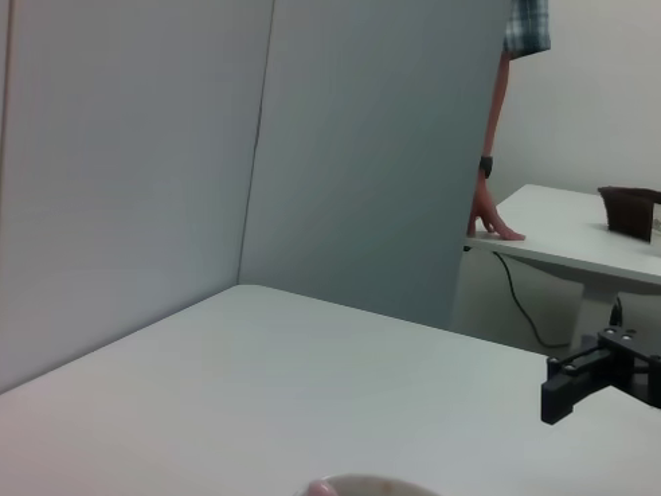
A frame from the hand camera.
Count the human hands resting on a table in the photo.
One
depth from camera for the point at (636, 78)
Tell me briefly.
Maybe 227.4 centimeters.
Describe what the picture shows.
A mostly bare white tabletop stands beside pale grey panels, with a black mechanical part at the right and a person leaning a hand on another white table behind.
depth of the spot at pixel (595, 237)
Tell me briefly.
Close to 187.5 centimeters.
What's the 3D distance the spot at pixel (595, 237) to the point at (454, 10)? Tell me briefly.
It's about 92.5 centimeters.
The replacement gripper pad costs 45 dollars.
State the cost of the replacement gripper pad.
The replacement gripper pad costs 45 dollars.
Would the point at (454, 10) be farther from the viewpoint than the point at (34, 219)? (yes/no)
yes
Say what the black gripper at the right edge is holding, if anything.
Nothing
